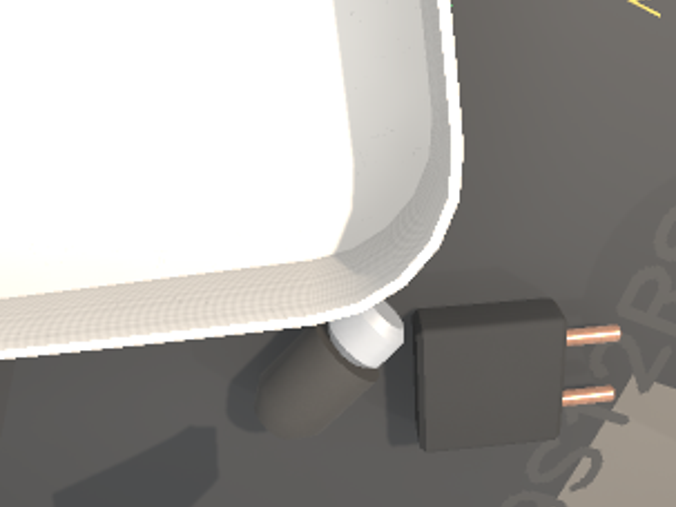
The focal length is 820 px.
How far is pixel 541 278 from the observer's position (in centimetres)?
21.0

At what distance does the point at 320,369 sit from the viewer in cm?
19.5

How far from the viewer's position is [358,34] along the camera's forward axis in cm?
18.3

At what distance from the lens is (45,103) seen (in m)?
0.187

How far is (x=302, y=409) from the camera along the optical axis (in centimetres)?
19.8

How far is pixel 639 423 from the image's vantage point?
22.9 cm
